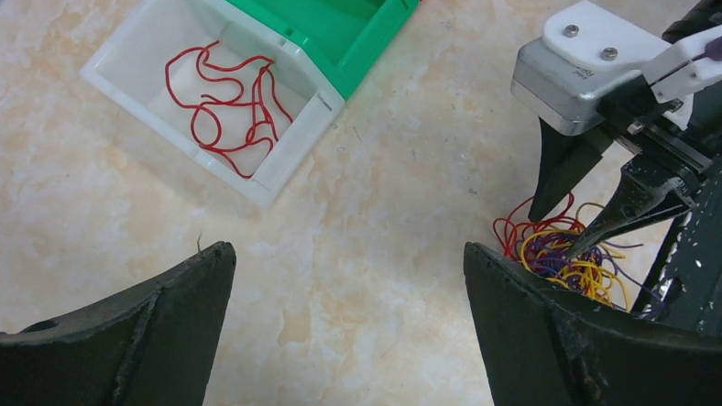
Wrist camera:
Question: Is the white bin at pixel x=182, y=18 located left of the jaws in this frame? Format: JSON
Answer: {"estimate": true}

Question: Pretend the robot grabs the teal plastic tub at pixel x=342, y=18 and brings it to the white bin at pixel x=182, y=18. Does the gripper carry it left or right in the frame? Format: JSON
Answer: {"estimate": "left"}

